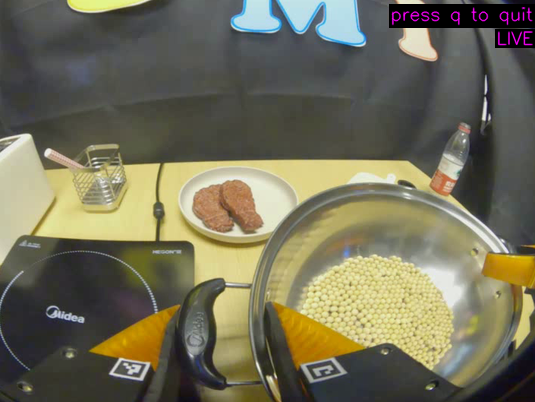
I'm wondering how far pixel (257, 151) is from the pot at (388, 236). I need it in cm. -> It comes to 45.9 cm.
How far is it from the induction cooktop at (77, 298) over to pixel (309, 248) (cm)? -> I get 25.4 cm.
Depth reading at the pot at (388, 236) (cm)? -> 25.9 cm from the camera.
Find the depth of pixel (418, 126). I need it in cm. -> Depth: 71.3 cm.
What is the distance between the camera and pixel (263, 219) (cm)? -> It's 43.3 cm away.
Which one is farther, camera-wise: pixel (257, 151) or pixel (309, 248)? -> That would be pixel (257, 151).
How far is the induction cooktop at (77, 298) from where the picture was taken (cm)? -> About 18.4 cm.
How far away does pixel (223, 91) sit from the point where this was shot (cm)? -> Depth: 51.2 cm.
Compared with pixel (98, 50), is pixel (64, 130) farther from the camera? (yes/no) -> yes
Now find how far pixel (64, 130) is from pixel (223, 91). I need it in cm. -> Best guess: 43.7 cm.
